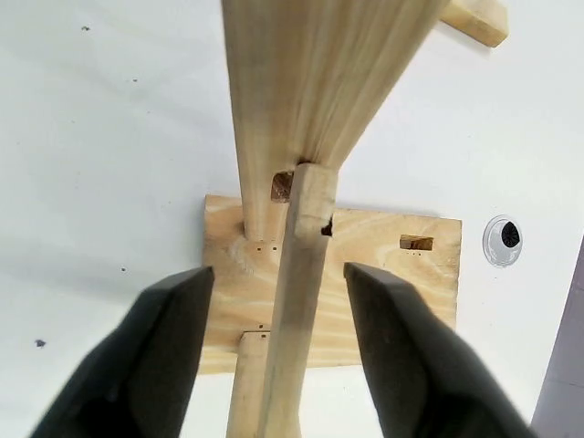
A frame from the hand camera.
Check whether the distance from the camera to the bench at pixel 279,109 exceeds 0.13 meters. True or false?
false

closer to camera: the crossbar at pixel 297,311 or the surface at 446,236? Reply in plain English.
Going with the crossbar at pixel 297,311.

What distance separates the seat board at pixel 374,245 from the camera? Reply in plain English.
About 0.207 meters from the camera.

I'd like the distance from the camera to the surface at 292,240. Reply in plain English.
I'd say 0.092 meters.

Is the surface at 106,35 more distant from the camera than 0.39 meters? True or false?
false

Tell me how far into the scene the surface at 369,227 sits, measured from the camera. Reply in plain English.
The depth is 0.208 meters.

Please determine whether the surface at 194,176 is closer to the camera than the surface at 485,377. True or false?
false

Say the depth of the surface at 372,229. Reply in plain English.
Estimated at 0.209 meters.

